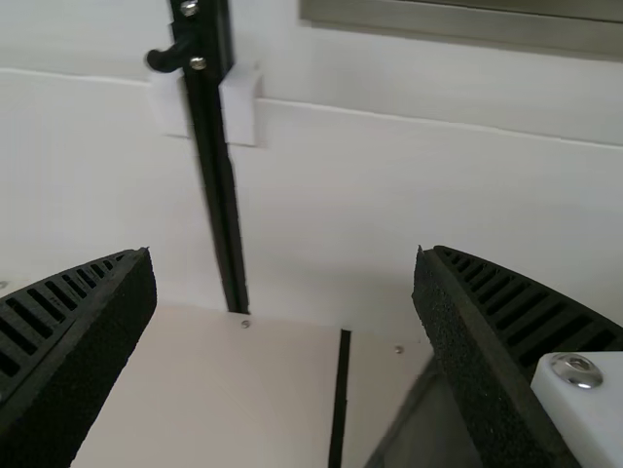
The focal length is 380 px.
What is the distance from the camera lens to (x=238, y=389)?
570mm

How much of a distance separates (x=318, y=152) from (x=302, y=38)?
18.0 centimetres

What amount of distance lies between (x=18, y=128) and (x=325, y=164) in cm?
35.5

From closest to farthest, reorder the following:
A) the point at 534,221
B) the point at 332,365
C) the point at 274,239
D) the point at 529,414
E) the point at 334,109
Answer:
the point at 529,414, the point at 334,109, the point at 534,221, the point at 274,239, the point at 332,365

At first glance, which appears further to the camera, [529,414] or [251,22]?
[251,22]

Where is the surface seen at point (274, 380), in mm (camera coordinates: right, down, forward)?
(-57, 224, 582)

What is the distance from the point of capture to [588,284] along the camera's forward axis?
48.3 cm

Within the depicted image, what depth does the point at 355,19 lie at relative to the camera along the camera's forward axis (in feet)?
1.490

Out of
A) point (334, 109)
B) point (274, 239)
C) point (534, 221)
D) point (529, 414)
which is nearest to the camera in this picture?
point (529, 414)

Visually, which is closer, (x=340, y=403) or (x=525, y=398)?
(x=525, y=398)

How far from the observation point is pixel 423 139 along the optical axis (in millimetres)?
370

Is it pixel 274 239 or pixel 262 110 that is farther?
pixel 274 239

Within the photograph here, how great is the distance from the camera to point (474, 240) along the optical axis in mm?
456

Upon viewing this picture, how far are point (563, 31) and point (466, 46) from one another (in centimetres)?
10.2

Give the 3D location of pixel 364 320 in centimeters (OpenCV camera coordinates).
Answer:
(8.4, 13.9, 61.6)

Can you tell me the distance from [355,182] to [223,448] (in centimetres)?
39.7

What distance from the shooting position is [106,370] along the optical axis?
0.085 m

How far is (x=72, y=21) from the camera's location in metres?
0.470

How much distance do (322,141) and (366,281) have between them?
233mm

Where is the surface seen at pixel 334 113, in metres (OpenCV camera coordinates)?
(0.021, -0.114, 0.364)

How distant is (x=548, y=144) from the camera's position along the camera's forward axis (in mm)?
354

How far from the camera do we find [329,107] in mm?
363

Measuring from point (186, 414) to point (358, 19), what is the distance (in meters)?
0.572
